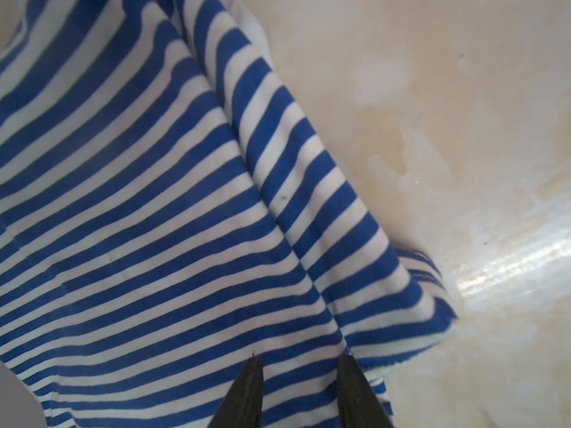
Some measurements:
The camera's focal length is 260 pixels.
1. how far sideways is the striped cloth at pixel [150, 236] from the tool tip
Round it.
left by 5 centimeters
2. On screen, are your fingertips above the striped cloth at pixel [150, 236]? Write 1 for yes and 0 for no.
0
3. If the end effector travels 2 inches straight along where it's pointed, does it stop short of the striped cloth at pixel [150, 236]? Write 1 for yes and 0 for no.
0
